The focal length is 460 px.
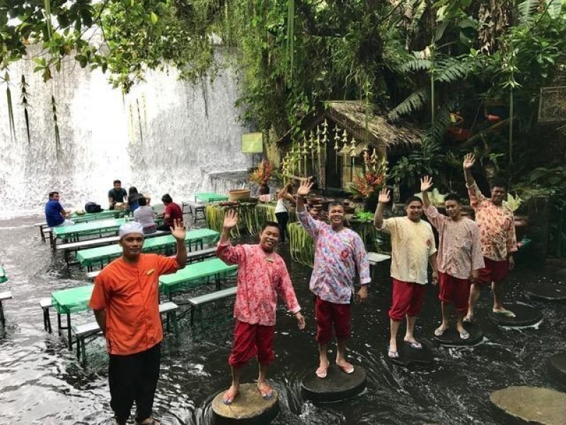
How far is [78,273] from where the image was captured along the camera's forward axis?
9391 mm

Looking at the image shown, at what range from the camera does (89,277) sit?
750 cm

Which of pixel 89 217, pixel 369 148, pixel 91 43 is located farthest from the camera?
pixel 91 43

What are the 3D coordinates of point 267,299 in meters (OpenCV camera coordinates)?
(-0.14, 0.79, 4.20)

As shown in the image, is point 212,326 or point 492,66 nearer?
point 212,326

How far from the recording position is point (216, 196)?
49.4ft

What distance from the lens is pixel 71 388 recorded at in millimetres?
4902

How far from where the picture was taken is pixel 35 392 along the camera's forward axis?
16.0 ft

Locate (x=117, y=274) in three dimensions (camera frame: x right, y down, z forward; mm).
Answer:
(-1330, 496, 3709)

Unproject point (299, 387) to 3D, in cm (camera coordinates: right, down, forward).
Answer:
(17, 181, 478)

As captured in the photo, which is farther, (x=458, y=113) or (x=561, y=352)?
(x=458, y=113)

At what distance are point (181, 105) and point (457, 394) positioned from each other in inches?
716

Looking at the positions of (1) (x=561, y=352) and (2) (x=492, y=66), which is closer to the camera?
(1) (x=561, y=352)

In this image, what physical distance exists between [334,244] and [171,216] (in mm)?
5794

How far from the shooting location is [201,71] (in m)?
14.3

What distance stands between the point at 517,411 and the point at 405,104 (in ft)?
28.1

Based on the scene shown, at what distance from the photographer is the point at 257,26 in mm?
10930

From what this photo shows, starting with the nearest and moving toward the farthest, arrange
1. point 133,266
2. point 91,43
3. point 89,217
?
1. point 133,266
2. point 89,217
3. point 91,43

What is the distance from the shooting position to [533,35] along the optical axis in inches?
380

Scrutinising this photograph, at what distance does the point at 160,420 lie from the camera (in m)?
4.30

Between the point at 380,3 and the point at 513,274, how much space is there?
20.5ft

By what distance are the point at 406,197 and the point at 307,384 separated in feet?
24.8

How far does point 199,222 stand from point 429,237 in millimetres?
10001
